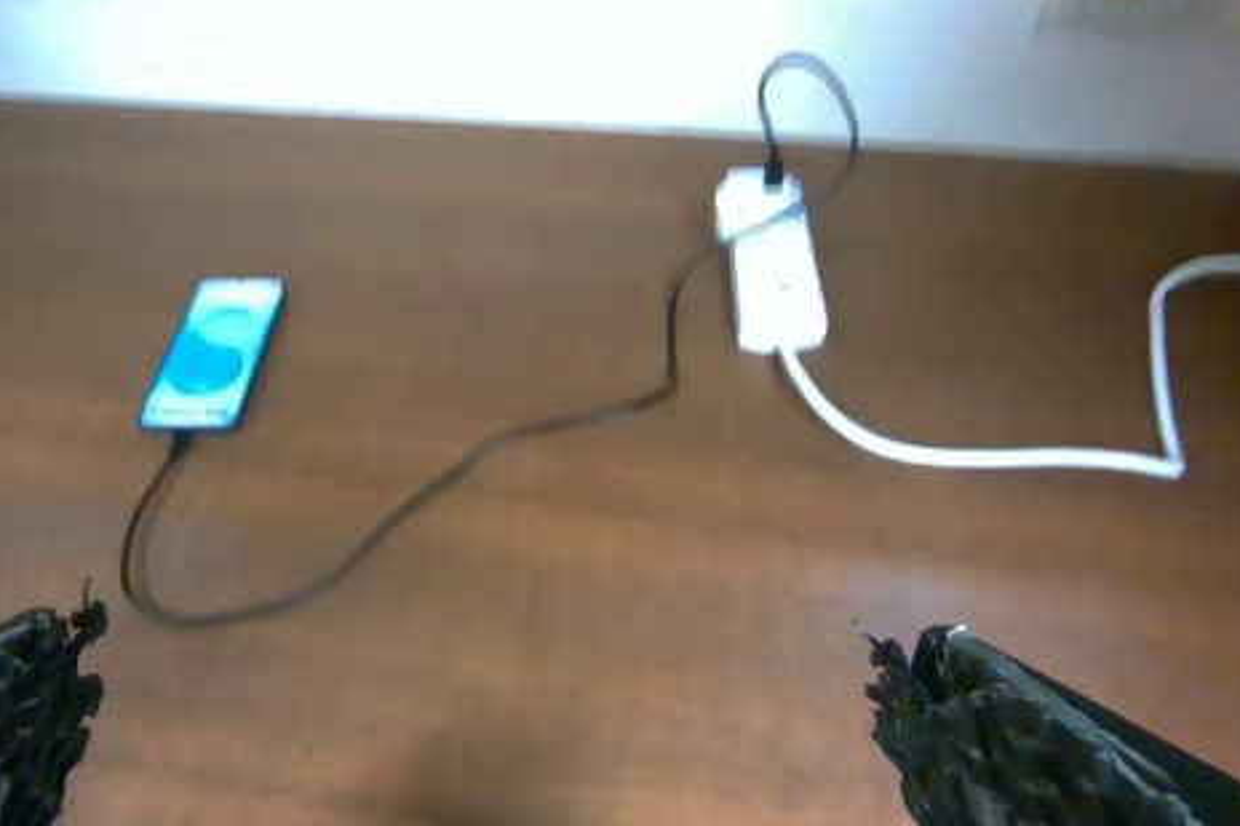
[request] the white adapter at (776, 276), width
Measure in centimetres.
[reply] 6.8
